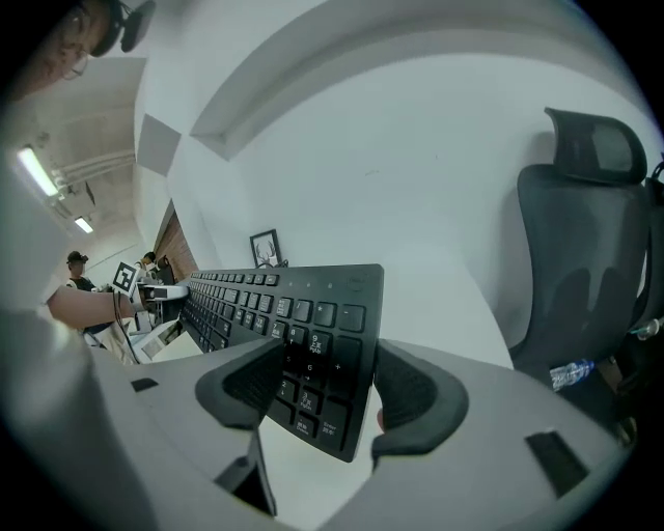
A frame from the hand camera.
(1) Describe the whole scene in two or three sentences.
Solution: A wide-angle camera looks past a gripper's two black jaws, which are gripping a black keyboard. On the right is a dark office chair with a headrest, against white walls, and a small framed picture is visible behind the keyboard. On the left are several people, and lights are on along the ceiling.
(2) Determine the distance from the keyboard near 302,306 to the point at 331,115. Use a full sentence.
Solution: The keyboard near 302,306 and the point at 331,115 are 20.7 in apart.
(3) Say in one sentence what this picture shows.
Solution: A gripper with two black jaws holds a black keyboard over a white surface in an office-like room, with a dark mesh chair on the right and people on the left.
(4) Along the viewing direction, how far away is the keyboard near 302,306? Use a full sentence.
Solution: The keyboard near 302,306 sits 4.4 in from the camera.
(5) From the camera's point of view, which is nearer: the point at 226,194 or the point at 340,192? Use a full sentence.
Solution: Between the point at 226,194 and the point at 340,192, the one that comes first in depth is the point at 340,192.
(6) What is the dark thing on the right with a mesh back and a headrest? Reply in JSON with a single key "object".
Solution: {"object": "office chair"}
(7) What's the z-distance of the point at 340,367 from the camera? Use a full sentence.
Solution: The photo places the point at 340,367 at a depth of 3.5 in.
